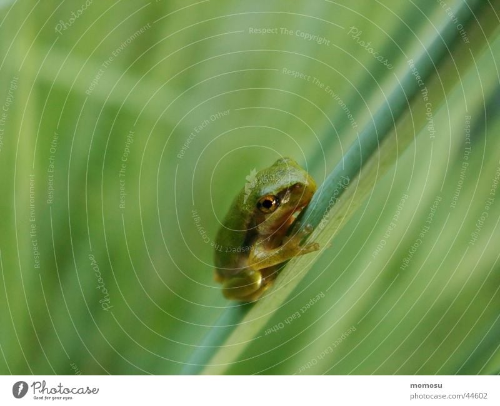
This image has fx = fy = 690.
[request] Give the depth of the frog seen at (x=263, y=229) relative to the camera. Give it in cm.
[reply] The estimated depth of the frog seen at (x=263, y=229) from the camera is 9.3 cm.
[request] Give the depth of the spot at (x=424, y=207) relative to the camera. Give it in cm.
[reply] The estimated depth of the spot at (x=424, y=207) from the camera is 9.3 cm.
[request] Give the depth of the spot at (x=220, y=30) relative to the camera. Give it in cm.
[reply] The estimated depth of the spot at (x=220, y=30) from the camera is 9.3 cm.
